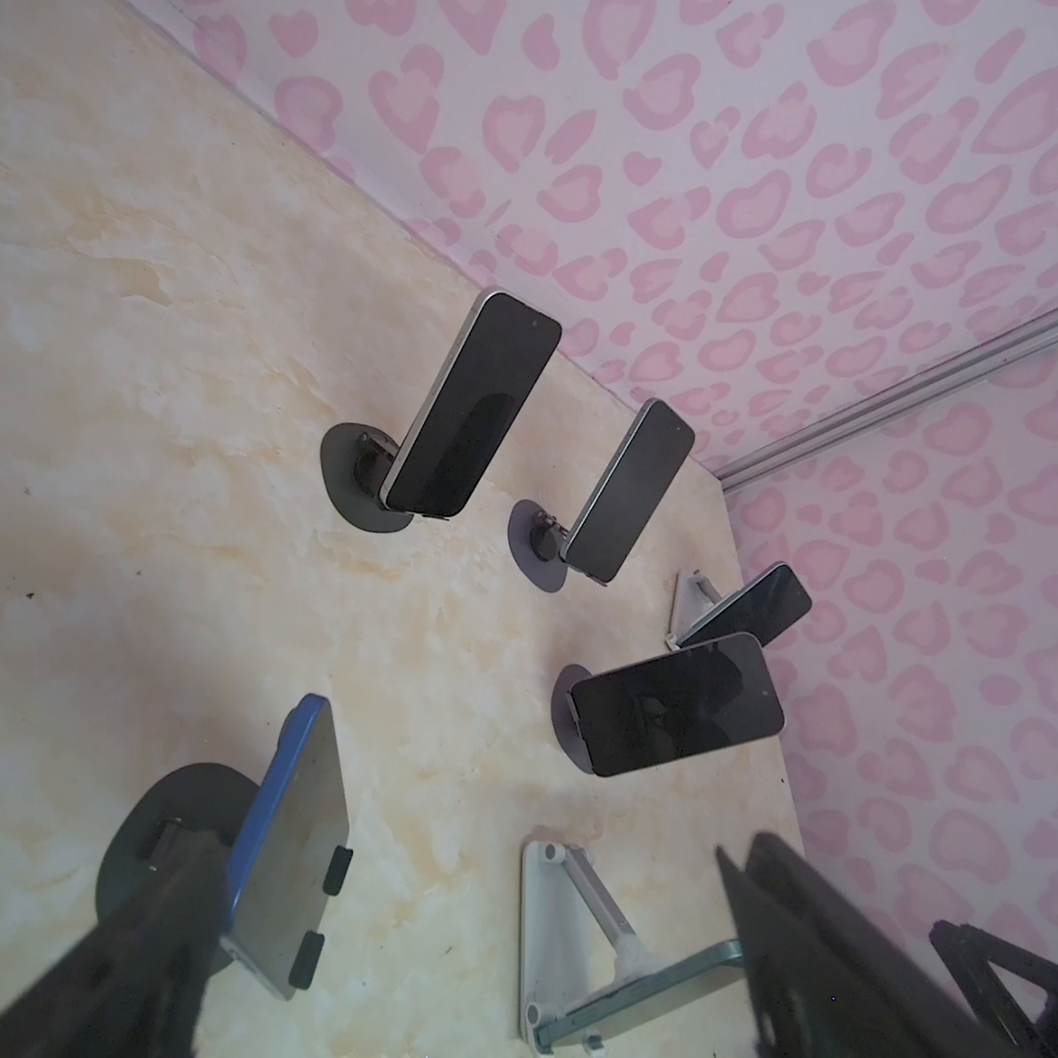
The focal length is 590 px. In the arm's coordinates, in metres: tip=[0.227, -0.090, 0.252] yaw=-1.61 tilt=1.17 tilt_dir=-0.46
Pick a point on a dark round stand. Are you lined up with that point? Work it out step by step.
Dark round stand: pixel (345, 457)
Going straight down, the gripper lands at: (64, 895)
Error right in the picture ≈ 0.100 m
Error up in the picture ≈ 0.259 m
Picture right, in the arm's axes = (cos(yaw), sin(yaw)) = (cos(-1.61), sin(-1.61)) = (-0.039, -0.999)
Picture up, in the arm's axes = (-sin(yaw), cos(yaw)) = (0.999, -0.039)
Move = error right × picture right + error up × picture up = 0.100 × (-0.039, -0.999) + 0.259 × (0.999, -0.039) = (0.255, -0.110) m
Goal = tip + move = (0.227, -0.090) + (0.255, -0.110) = (0.482, -0.200) m
Distance to move = √(0.255² + (-0.110)²) = 0.278 m
Lined up (within 0.02 m)? 0.278 ≥ 0.02, so no
